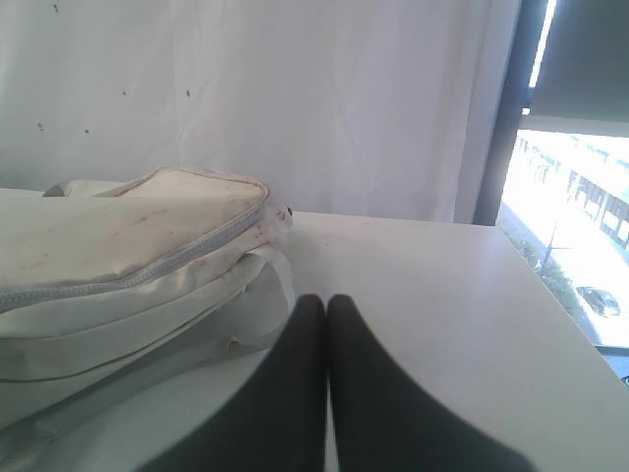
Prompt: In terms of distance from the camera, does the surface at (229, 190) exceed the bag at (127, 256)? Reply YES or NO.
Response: YES

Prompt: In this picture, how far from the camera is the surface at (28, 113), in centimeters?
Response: 80.7 centimeters

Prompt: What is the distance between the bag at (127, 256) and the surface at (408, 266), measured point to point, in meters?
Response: 0.363 meters

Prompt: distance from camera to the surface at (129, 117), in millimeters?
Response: 806 millimeters

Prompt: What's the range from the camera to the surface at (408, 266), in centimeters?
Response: 63.5 centimeters

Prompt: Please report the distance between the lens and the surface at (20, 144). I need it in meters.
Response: 0.832 meters

